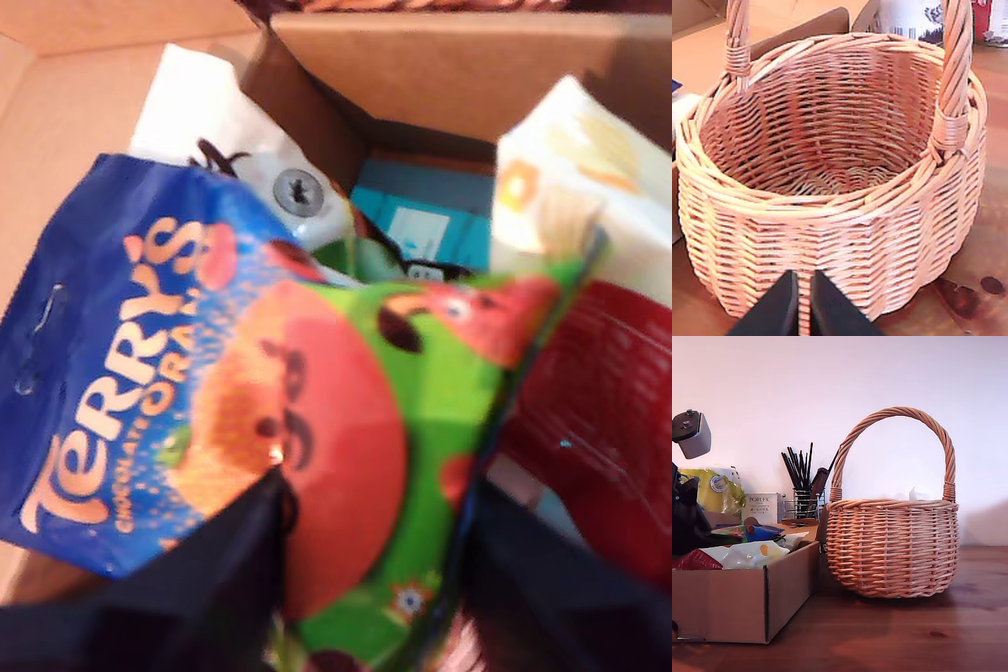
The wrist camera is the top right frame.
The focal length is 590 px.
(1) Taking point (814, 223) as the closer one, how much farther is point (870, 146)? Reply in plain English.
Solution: Relative to point (814, 223), point (870, 146) is further back by 19.2 centimetres.
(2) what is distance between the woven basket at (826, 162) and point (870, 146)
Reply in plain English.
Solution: The 3D distance between the woven basket at (826, 162) and point (870, 146) comes to 3.9 centimetres.
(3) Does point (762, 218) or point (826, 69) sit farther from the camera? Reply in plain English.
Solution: Comparing point (762, 218) with point (826, 69), the object at greater depth is point (826, 69).
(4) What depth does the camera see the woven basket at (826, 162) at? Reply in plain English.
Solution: The image puts the woven basket at (826, 162) at a depth of 49.9 centimetres.
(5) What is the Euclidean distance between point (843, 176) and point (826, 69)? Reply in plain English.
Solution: In the real scene, point (843, 176) and point (826, 69) are separated by 9.3 centimetres, point to point.
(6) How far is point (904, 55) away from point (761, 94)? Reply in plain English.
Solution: The straight-line distance between point (904, 55) and point (761, 94) is 11.1 centimetres.
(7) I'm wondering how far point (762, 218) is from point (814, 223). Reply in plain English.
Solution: The estimated distance from point (762, 218) to point (814, 223) is 2.8 centimetres.
